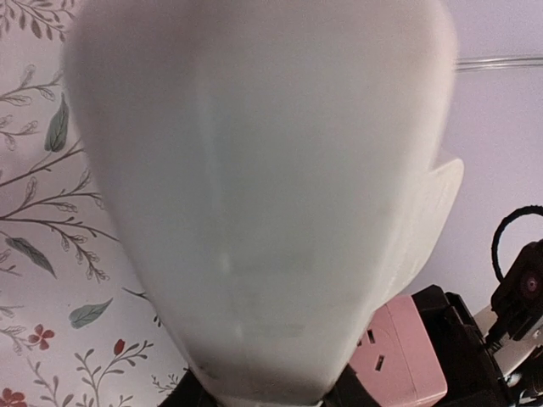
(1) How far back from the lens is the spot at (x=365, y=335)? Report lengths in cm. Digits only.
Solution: 11.7
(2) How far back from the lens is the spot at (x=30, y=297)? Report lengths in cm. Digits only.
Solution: 11.1
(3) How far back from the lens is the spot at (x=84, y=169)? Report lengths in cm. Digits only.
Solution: 14.7
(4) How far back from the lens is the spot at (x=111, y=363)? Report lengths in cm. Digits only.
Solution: 14.7
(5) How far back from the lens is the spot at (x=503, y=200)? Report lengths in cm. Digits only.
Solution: 59.9
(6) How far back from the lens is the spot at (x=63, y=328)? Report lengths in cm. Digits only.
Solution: 12.5
